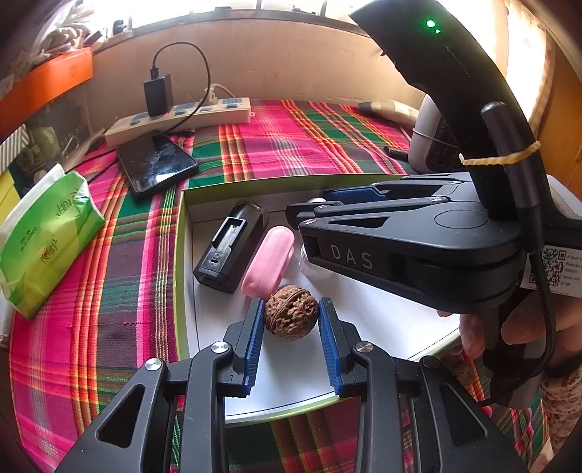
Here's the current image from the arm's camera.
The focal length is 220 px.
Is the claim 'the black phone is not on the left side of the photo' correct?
no
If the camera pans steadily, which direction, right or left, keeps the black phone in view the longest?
left
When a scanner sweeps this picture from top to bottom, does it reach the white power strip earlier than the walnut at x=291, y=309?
yes
